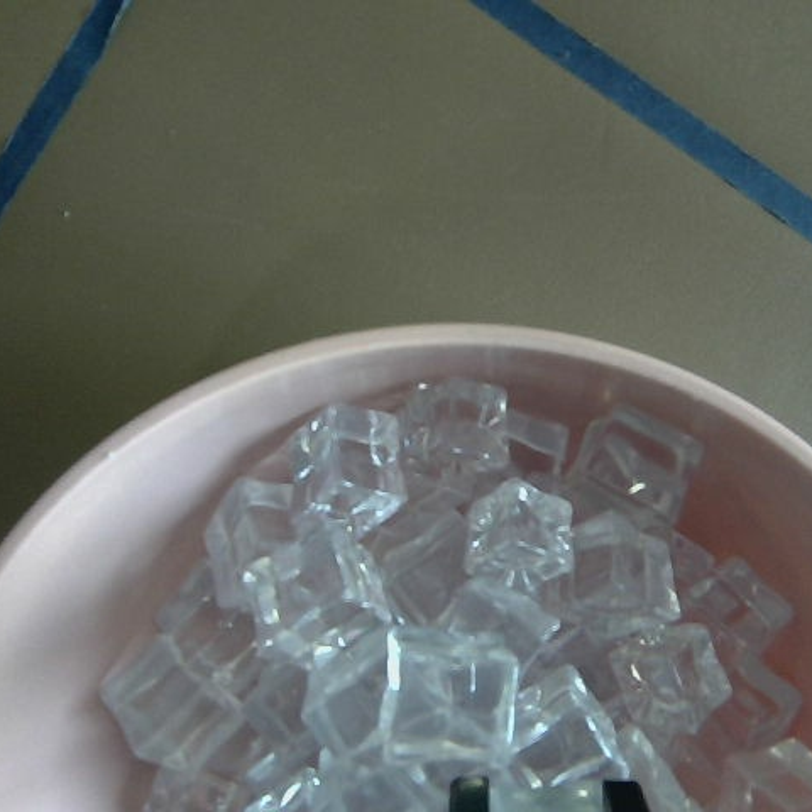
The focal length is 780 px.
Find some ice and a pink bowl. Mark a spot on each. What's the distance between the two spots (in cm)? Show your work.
Ice: at (452, 685), depth ≈ 15.6 cm
Pink bowl: at (76, 582), depth ≈ 16.0 cm
Gap across the image ≈ 8.0 cm
Depth gap = 16.0 − 15.6 = 0.4 cm
Total distance = √(gap across the image² + depth gap²) = √(8.0² + 0.4²) = 8.0 cm
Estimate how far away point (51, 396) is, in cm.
23.4
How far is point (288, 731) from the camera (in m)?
0.19
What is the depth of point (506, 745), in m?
0.16
